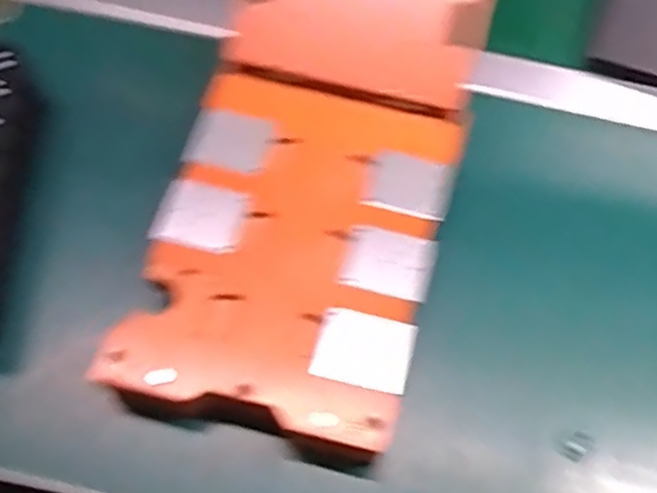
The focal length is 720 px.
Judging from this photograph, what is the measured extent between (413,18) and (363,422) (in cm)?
27.5

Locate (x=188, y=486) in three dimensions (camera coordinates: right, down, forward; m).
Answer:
(-0.083, 0.143, 0.423)

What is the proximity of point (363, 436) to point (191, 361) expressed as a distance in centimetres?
10.9

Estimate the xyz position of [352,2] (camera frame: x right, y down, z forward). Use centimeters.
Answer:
(1.8, -16.6, 50.6)

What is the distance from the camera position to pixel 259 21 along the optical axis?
1.680ft

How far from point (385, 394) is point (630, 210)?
26.2 cm

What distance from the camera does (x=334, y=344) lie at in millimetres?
424

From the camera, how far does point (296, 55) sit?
511 millimetres

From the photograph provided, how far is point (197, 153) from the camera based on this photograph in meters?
0.484

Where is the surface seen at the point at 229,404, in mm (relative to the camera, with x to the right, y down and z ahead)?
(-56, 91, 413)

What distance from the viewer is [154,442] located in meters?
0.438

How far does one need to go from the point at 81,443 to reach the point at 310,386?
0.483ft

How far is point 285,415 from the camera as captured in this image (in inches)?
16.06

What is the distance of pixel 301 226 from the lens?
0.461 meters

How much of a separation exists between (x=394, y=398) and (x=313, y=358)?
0.054 m

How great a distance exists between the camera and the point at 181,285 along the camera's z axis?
0.445 m

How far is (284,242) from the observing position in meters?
0.456

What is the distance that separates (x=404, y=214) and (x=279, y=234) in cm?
8.2
